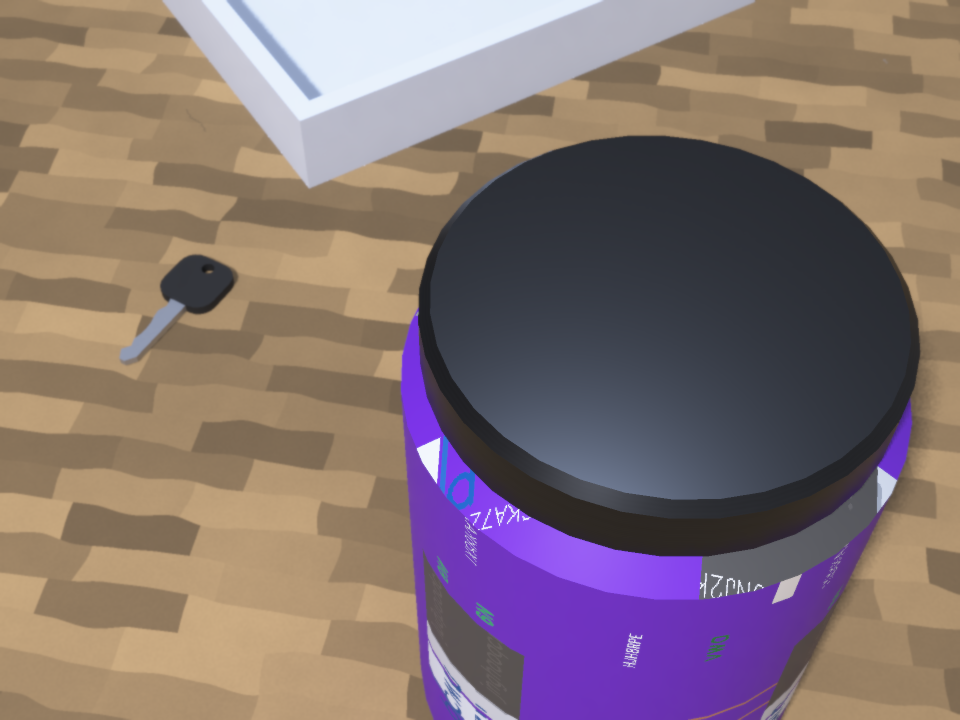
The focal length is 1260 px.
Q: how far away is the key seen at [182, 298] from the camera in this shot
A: roughly 38.3 cm
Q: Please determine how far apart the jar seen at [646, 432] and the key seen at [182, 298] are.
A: roughly 22.8 cm
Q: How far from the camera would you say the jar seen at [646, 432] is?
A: roughly 18.8 cm
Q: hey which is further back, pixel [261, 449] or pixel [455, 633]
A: pixel [261, 449]
